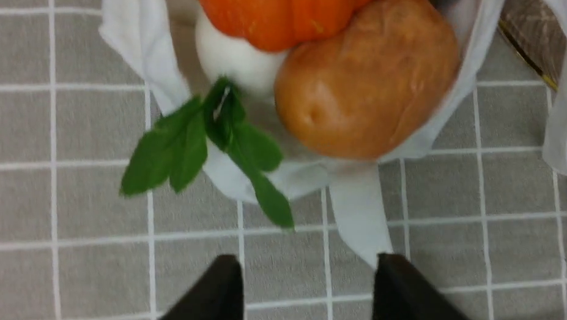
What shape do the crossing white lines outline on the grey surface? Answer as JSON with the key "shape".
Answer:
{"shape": "rectangle"}
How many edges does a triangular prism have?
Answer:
Nine edges
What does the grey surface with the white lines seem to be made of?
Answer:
It seems to be made of fabric.
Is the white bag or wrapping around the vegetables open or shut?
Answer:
Open
If you measured straight from pixel (551, 213) to the white round vegetable near (237, 62) with a ruler, what would you get?
Answer:
8.5 inches
Who's closer to the camera, pixel (551, 213) or the white round vegetable near (237, 62)?
Answer:
the white round vegetable near (237, 62)
Estimate the camera's range to pixel (166, 5).
Answer:
9.4 inches
